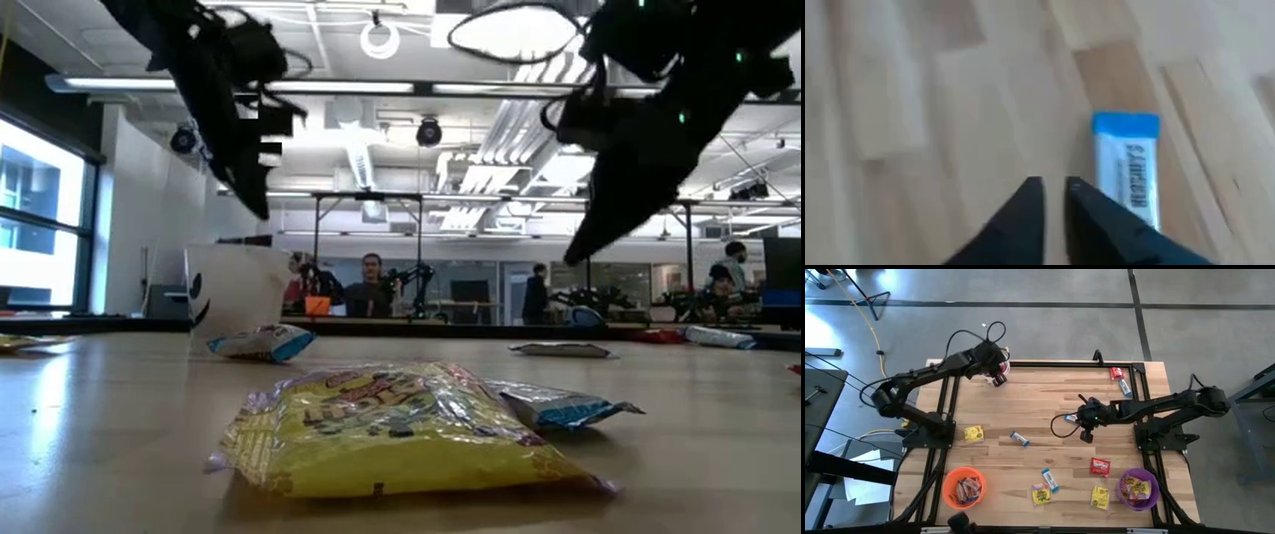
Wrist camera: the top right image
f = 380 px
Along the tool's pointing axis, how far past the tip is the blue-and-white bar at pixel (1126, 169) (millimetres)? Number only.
70
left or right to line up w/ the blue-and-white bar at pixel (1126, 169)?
right
